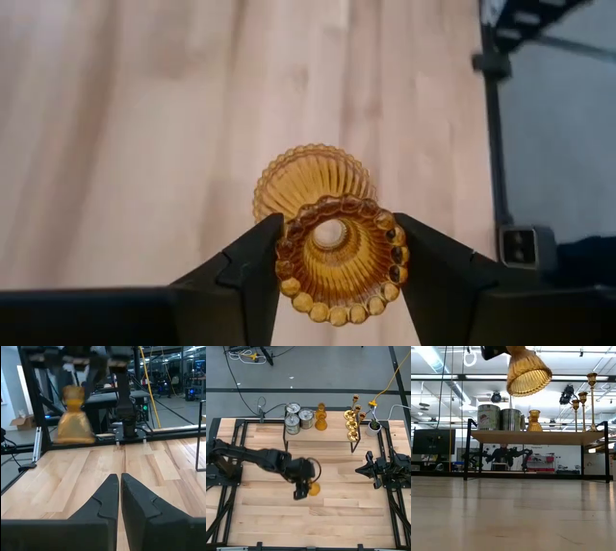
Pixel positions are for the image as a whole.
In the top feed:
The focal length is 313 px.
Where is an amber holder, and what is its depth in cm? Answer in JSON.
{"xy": [332, 252], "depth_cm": 10.3}
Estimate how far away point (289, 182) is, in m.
0.144
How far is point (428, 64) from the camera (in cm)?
41.2
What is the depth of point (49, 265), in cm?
27.9
